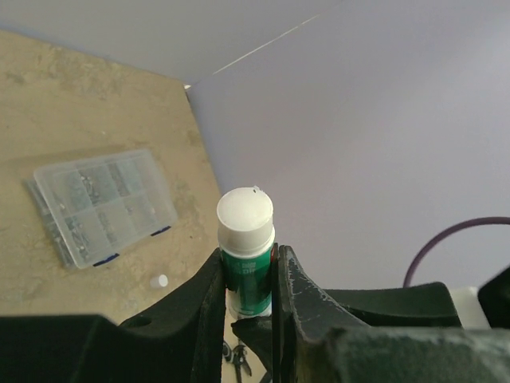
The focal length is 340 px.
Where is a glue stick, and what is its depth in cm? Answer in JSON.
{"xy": [245, 205], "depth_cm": 10.7}
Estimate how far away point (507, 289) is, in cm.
19.4
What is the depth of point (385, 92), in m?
0.704
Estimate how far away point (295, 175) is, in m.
0.797
